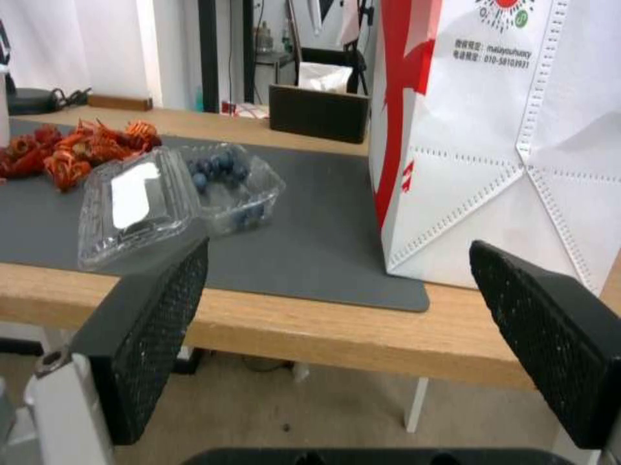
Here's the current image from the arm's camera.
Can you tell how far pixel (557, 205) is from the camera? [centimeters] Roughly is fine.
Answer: 27 centimeters.
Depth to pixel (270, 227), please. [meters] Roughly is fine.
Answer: 0.37 meters.
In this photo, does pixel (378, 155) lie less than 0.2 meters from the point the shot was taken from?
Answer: No.
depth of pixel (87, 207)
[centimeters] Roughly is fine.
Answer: 34 centimeters.
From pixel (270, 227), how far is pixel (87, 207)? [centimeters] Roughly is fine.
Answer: 20 centimeters.
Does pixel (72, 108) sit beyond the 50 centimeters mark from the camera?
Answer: Yes.
